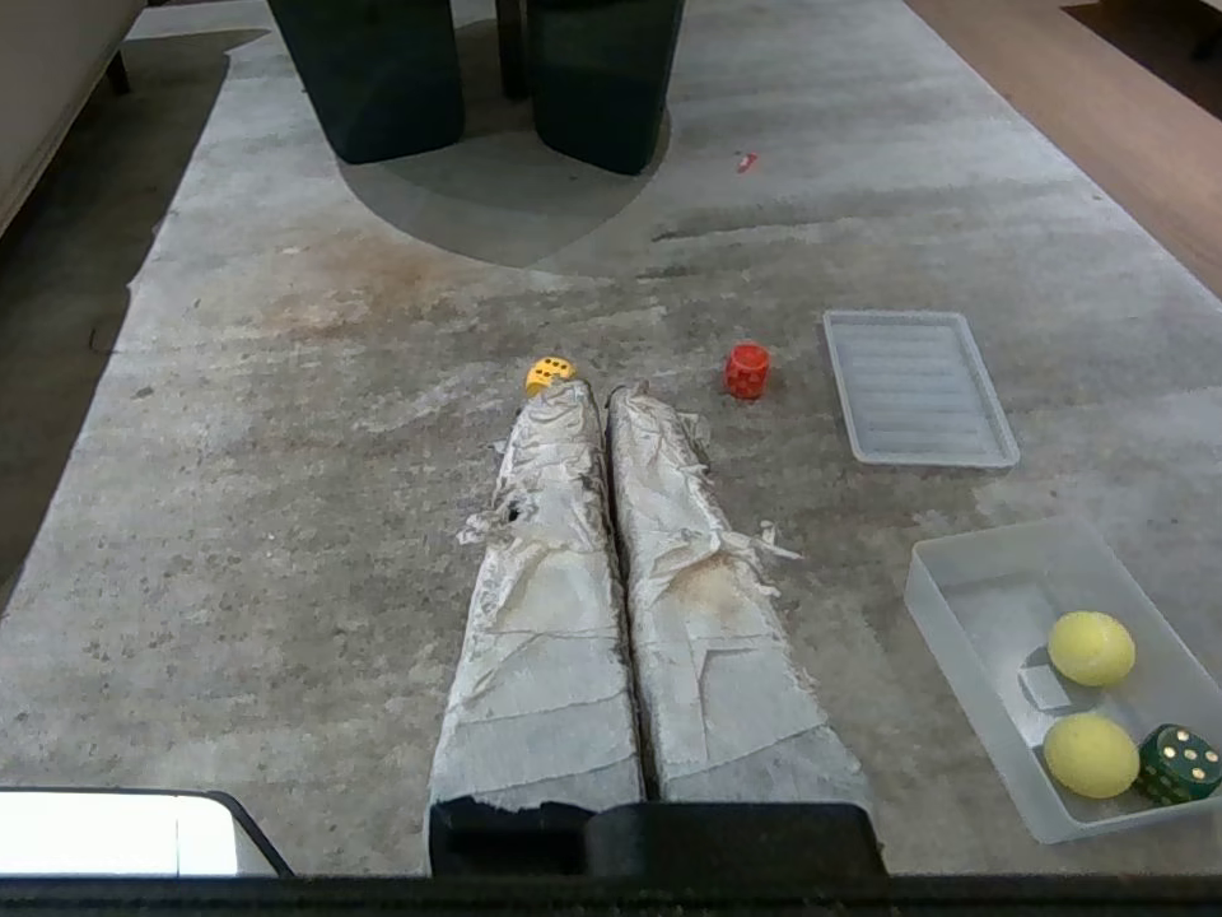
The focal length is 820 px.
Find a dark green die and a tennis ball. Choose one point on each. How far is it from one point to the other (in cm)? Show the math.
Dark green die: at (1180, 762), depth ≈ 64.4 cm
Tennis ball: at (1090, 641), depth ≈ 71.3 cm
Gap across the image ≈ 8.6 cm
Depth gap = 71.3 - 64.4 = 6.9 cm
Distance = √(gap across the image² + depth gap²) = √(8.6² + 6.9²) = 11.0 cm
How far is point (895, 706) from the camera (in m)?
0.745
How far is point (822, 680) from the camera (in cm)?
76.5
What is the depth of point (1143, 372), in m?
1.006
